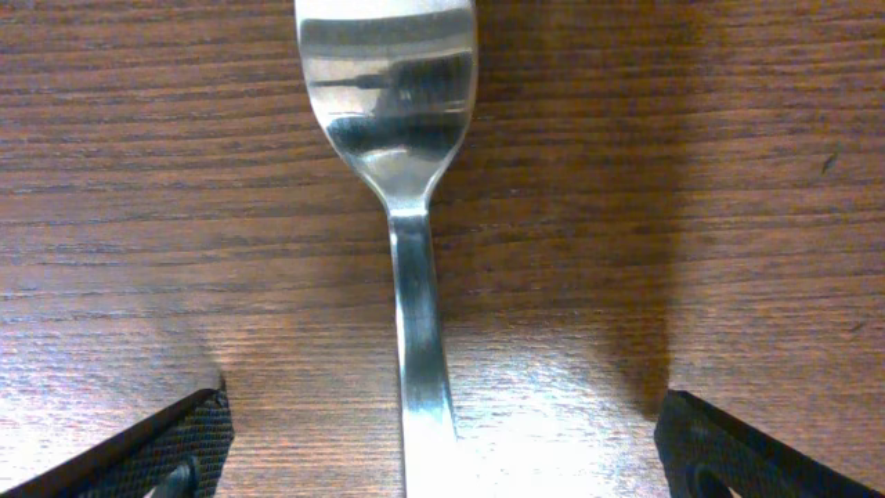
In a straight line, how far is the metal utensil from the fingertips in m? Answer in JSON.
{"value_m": 0.071}
